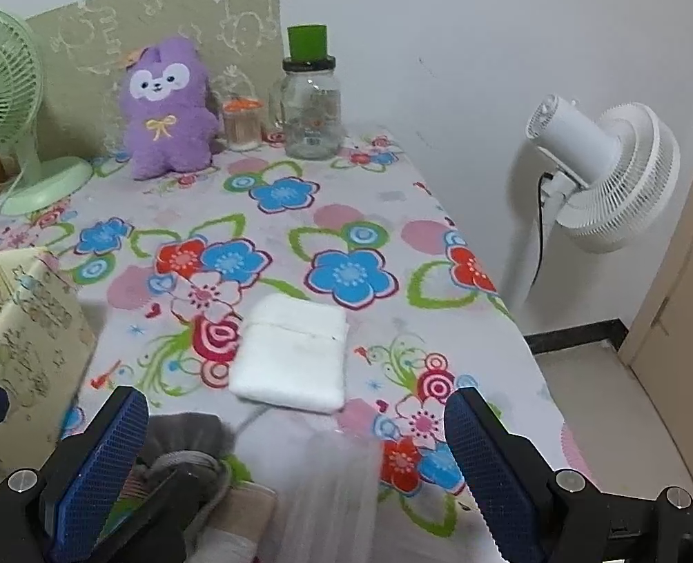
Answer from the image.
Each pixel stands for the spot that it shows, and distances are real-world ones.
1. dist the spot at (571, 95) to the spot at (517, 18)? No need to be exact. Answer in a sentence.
The distance from the spot at (571, 95) to the spot at (517, 18) is 0.20 meters.
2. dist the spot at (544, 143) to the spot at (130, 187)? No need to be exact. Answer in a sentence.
The distance from the spot at (544, 143) to the spot at (130, 187) is 0.64 meters.
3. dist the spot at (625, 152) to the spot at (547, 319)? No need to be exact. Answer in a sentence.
The distance from the spot at (625, 152) to the spot at (547, 319) is 0.67 meters.
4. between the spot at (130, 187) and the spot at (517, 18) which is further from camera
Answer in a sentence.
Of the spot at (130, 187) and the spot at (517, 18), the one sitting further away is the spot at (517, 18).
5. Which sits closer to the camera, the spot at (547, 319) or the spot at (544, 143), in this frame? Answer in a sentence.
The spot at (547, 319) and the spot at (544, 143) differ in depth, and the closer of them is the spot at (544, 143).
